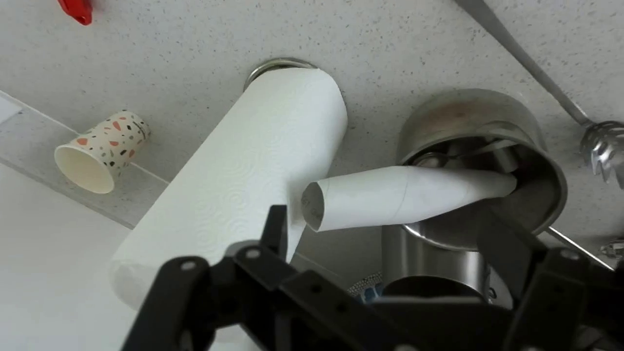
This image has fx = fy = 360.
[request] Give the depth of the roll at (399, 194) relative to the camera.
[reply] 33.3 cm, roughly.
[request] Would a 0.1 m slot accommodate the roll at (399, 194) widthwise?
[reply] yes
